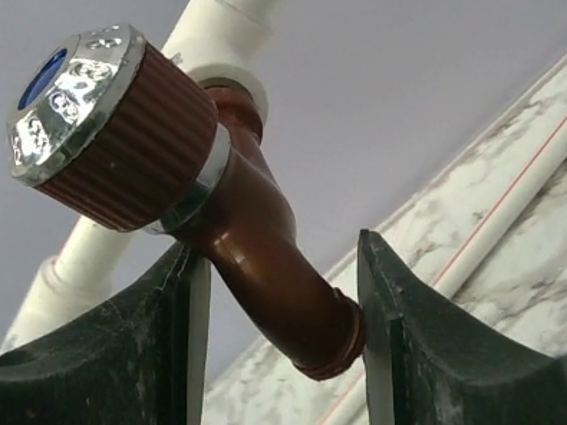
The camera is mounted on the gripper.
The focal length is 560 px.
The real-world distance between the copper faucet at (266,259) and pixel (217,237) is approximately 11 mm.
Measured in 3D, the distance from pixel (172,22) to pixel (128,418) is 506 mm.
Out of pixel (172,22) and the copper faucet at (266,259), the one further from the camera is pixel (172,22).
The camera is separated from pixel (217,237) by 117 mm.
